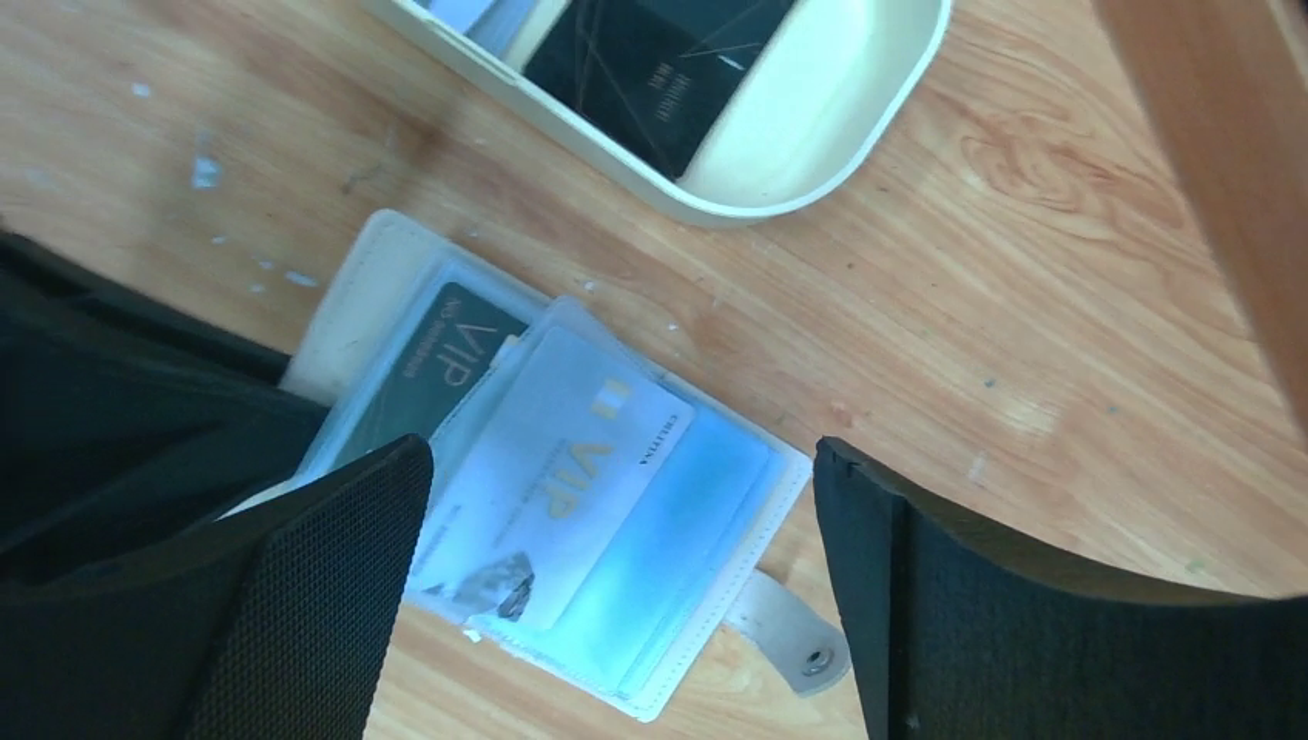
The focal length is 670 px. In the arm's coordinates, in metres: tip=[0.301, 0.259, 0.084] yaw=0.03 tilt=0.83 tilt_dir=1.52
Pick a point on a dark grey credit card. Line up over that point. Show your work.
Dark grey credit card: at (443, 363)
Spot straight below the gripper: (613, 427)
Error right in the picture: about -0.045 m
Error up in the picture: about 0.019 m
Picture right, in the arm's axes = (cos(yaw), sin(yaw)) = (cos(0.03), sin(0.03)) = (1.000, 0.030)
Picture up, in the arm's axes = (-sin(yaw), cos(yaw)) = (-0.030, 1.000)
Move = error right * picture right + error up * picture up = -0.045 * (1.000, 0.030) + 0.019 * (-0.030, 1.000) = (-0.046, 0.018) m
New position = tip + move = (0.301, 0.259) + (-0.046, 0.018) = (0.255, 0.277) m
Length of the move = sqrt((-0.046)^2 + 0.018^2) = 0.049 m
Lined up already (within 0.02 m)? 0.049 >= 0.02, so no
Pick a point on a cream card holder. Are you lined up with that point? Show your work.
Cream card holder: at (619, 643)
Spot straight below the gripper: (613, 427)
Error right in the picture: about 0.003 m
Error up in the picture: about -0.071 m
Picture right, in the arm's axes = (cos(yaw), sin(yaw)) = (cos(0.03), sin(0.03)) = (1.000, 0.030)
Picture up, in the arm's axes = (-sin(yaw), cos(yaw)) = (-0.030, 1.000)
Move = error right * picture right + error up * picture up = 0.003 * (1.000, 0.030) + (-0.071) * (-0.030, 1.000) = (0.005, -0.071) m
New position = tip + move = (0.301, 0.259) + (0.005, -0.071) = (0.306, 0.188) m
Length of the move = sqrt(0.005^2 + (-0.071)^2) = 0.071 m
Lined up (within 0.02 m)? 0.071 >= 0.02, so no
